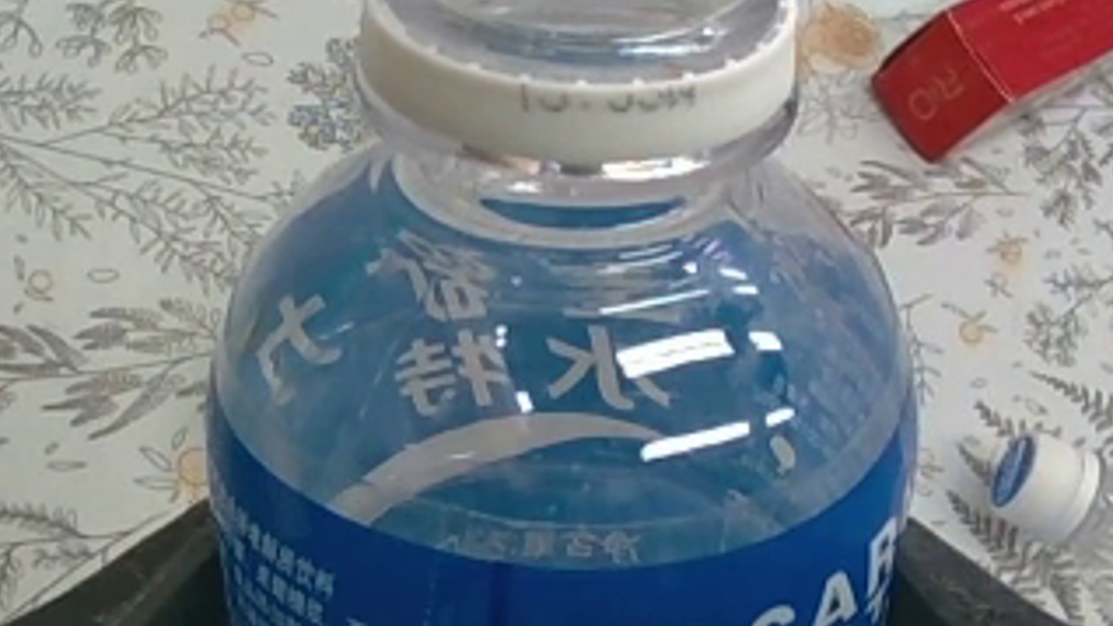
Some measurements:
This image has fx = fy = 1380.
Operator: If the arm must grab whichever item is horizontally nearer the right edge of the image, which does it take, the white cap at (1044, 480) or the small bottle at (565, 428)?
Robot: the white cap
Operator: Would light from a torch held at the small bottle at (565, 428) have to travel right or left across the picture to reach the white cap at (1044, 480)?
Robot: right
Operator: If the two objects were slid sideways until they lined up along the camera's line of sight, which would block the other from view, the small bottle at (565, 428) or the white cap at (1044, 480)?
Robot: the small bottle
